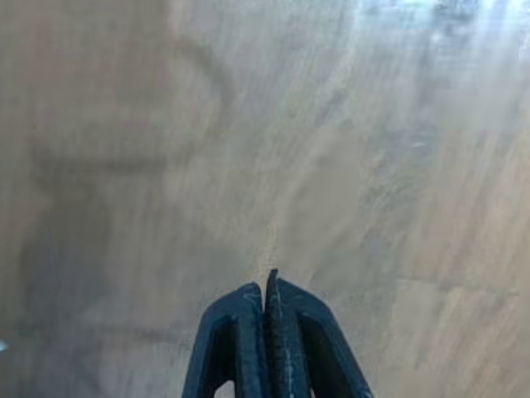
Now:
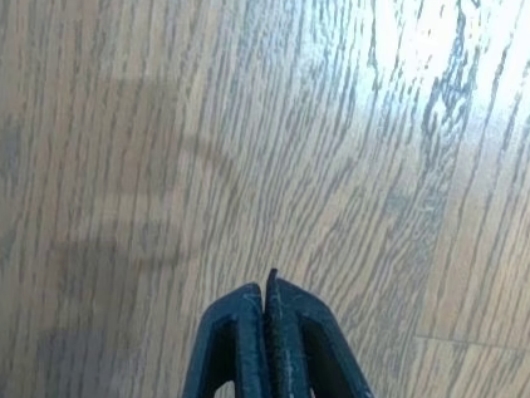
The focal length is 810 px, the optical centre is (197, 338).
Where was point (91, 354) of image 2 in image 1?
[63, 286]
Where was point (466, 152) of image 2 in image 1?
[463, 85]
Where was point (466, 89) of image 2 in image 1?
[467, 18]
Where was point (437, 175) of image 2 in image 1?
[431, 109]
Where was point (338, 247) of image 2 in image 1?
[323, 183]
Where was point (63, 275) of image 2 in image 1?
[34, 203]
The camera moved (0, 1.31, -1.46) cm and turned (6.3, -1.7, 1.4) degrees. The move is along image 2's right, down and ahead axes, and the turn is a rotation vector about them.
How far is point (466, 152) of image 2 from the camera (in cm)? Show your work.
In image 1: (463, 85)
Lens distortion: small
Corrected for the turn = (463, 85) rotated by (-6.3, 1.7, -1.4) degrees = (477, 171)
Parallax in y = 171 − 152 = 19 px
Pixels from centre = 171 − 338 = -167 px
Depth = (focal length × move down − pixels from centre × move ahead) / parallax = (810 × 1.31 − (-167) × (-1.46)) / 19 = (1061.1 − 243.82) / 19 = 817.28 / 19 = 43.0 cm
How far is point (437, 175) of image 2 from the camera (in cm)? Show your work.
In image 1: (431, 109)
Lens distortion: small
Corrected for the turn = (431, 109) rotated by (-6.3, 1.7, -1.4) degrees = (447, 195)
Parallax in y = 195 − 175 = 20 px
Pixels from centre = 195 − 338 = -143 px
Depth = (focal length × move down − pixels from centre × move ahead) / parallax = (810 × 1.31 − (-143) × (-1.46)) / 20 = (1061.1 − 208.78) / 20 = 852.32 / 20 = 42.6 cm
